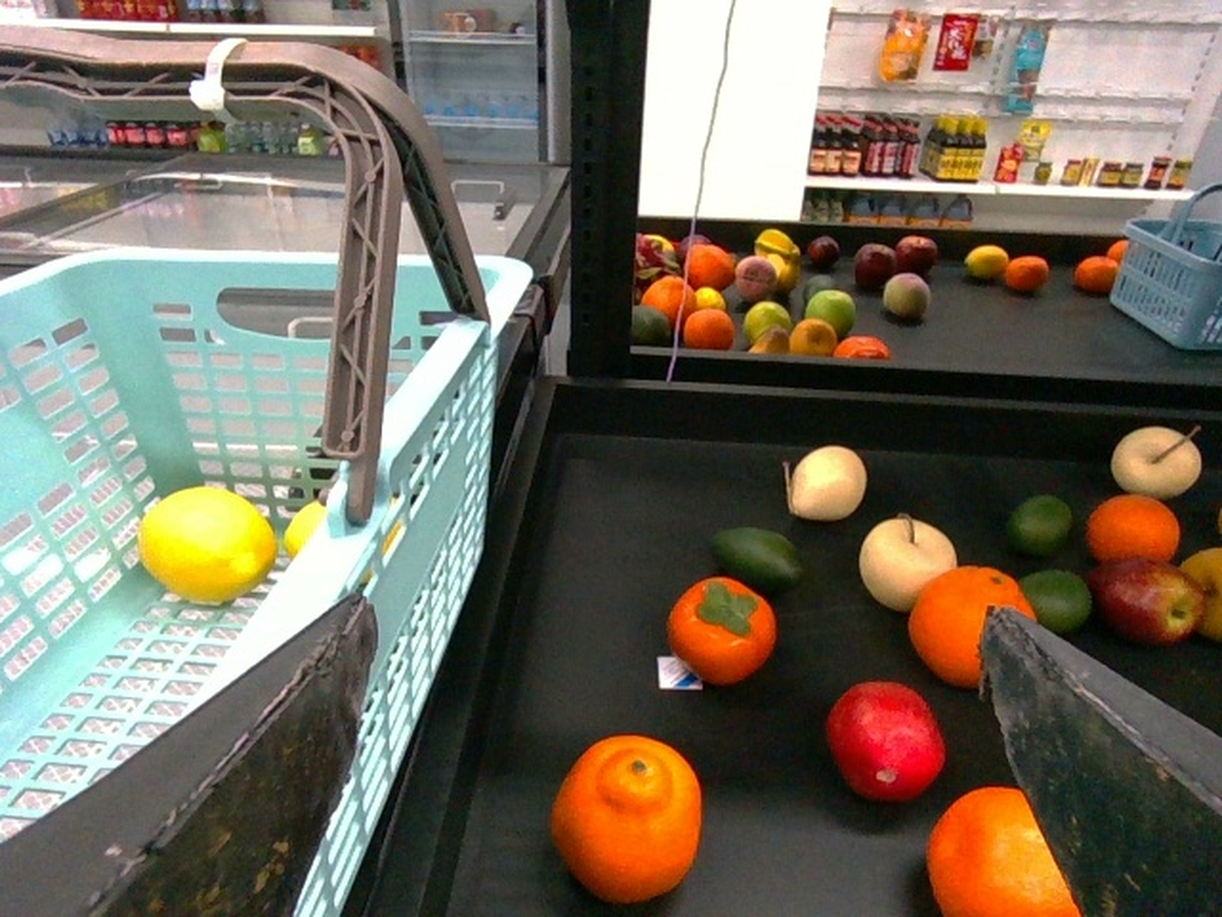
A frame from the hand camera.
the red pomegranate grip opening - 7.5 centimetres
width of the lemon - 7.3 centimetres
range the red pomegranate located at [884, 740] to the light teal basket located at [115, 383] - 54.3 centimetres
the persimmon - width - 8.4 centimetres
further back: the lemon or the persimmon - The persimmon
